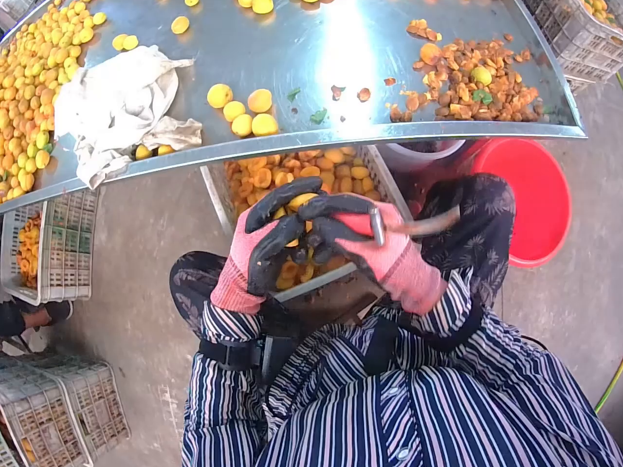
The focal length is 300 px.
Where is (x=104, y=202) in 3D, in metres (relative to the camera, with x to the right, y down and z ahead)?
(-0.792, -0.109, 0.944)

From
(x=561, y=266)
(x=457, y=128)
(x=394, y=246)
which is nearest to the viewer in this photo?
(x=394, y=246)

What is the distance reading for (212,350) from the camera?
303 millimetres

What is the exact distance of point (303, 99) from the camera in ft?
1.607

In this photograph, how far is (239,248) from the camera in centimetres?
29.8

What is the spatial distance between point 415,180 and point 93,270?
3.796 ft

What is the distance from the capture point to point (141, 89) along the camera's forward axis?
1.490 ft

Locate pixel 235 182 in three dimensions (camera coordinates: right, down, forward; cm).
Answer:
(-20.2, -13.5, 77.5)

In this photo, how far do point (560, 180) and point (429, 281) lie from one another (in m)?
0.599

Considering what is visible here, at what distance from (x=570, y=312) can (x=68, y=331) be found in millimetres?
1994

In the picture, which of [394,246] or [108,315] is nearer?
[394,246]

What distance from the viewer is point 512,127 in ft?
1.313

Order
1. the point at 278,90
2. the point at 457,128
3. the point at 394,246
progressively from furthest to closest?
the point at 278,90 > the point at 457,128 > the point at 394,246

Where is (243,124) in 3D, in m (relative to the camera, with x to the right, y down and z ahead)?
(-0.112, -0.179, 0.459)

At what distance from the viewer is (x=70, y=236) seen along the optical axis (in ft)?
2.644

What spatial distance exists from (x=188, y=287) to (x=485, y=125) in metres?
0.556

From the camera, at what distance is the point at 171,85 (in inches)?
19.64

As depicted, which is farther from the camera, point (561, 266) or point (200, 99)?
point (561, 266)

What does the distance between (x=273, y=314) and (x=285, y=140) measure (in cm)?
28.9

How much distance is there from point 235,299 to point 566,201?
0.769 meters

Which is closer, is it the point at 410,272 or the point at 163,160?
the point at 410,272

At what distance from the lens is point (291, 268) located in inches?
24.74

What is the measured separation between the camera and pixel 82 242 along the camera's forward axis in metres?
0.874
